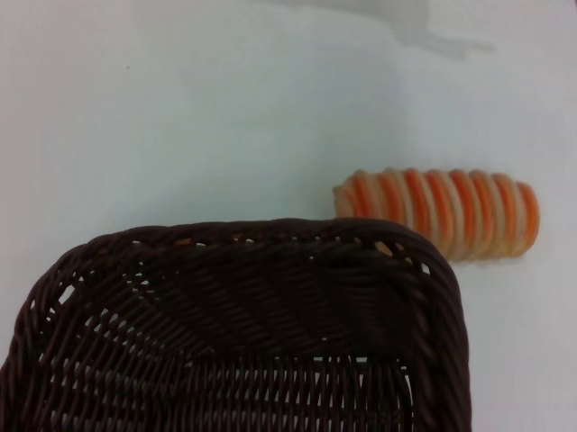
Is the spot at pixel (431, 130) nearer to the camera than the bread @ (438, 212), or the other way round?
The bread @ (438, 212).
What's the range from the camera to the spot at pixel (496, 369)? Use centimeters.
35.4 cm.
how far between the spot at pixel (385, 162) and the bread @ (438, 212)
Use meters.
0.072 m.
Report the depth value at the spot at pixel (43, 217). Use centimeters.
32.0 cm.
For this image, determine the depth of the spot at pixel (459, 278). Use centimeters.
37.2 cm.
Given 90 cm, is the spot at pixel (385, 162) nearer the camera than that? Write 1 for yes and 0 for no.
1
